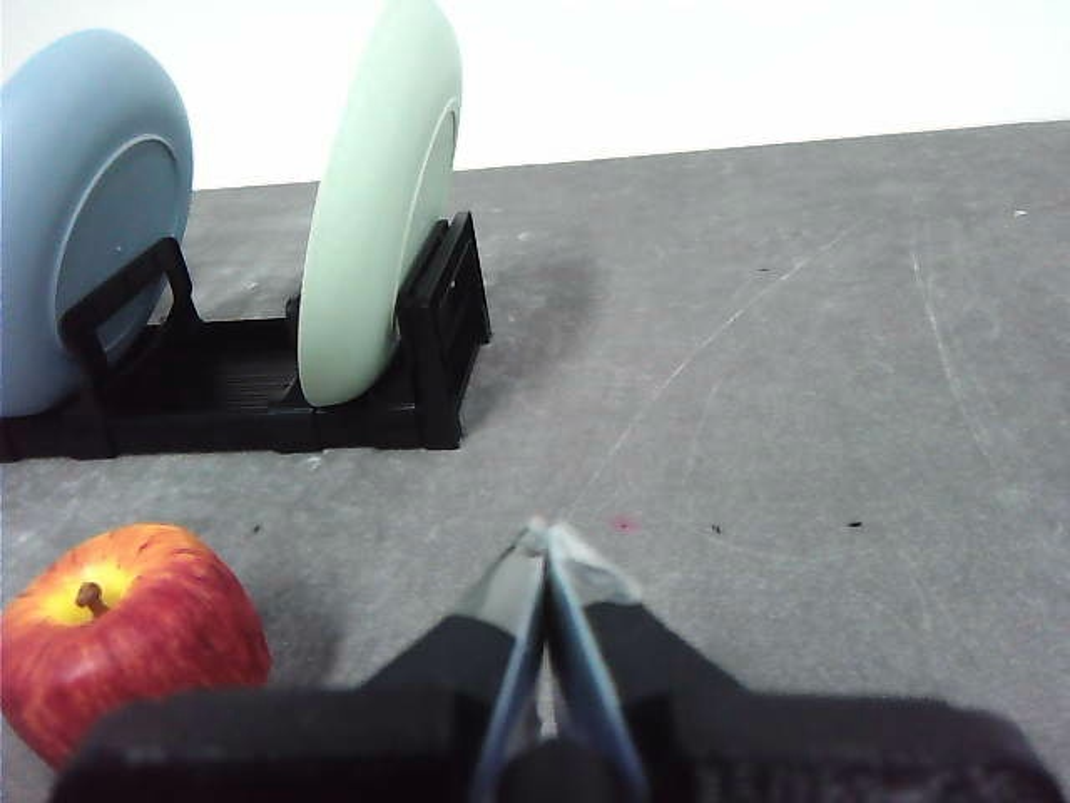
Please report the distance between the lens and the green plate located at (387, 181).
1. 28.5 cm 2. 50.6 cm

1.

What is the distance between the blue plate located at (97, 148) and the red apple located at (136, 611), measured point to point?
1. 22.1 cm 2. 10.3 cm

1.

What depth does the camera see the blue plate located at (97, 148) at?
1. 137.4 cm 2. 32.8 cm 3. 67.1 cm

2.

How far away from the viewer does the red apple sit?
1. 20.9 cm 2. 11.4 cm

1.

